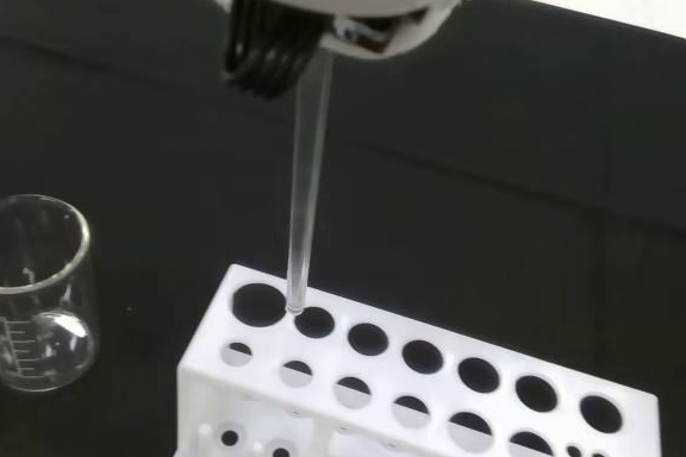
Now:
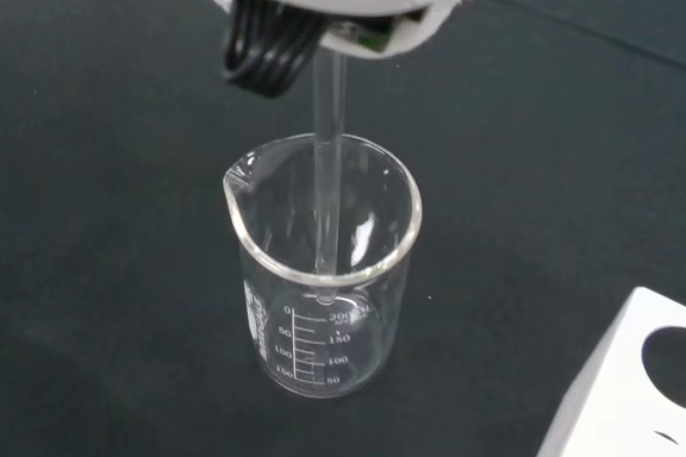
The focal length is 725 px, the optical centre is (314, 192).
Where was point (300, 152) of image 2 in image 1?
[3, 211]
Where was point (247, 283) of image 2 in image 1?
out of view
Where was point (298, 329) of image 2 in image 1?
[12, 332]
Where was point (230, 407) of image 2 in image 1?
out of view
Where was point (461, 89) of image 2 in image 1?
[151, 158]
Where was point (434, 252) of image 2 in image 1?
[131, 277]
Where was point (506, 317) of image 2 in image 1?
[184, 311]
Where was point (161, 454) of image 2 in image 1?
out of view
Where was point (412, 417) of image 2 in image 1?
[115, 390]
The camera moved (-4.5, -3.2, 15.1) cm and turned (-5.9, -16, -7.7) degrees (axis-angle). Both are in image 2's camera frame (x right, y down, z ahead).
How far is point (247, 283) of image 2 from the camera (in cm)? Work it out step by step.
Same point in image 1: out of view, so can't triangulate
Estimated depth: about 27.5 cm
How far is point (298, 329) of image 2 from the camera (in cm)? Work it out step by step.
Same point in image 1: (12, 332)
Lens distortion: small
With the camera's turn undone = (12, 332) rotated by (5.9, 16, 7.7) degrees = (222, 223)
Disparity in y = 223 - 329 = -106 px
Pixels from centre = 223 - 192 = 31 px
Depth = (focal length * move down - pixels from centre * move ahead) / disparity = (725 * (-3.2) - 31 * 15.1) / (-106) = (-2320 - 468.1) / (-106) = -2788.1 / (-106) = 26.3 cm
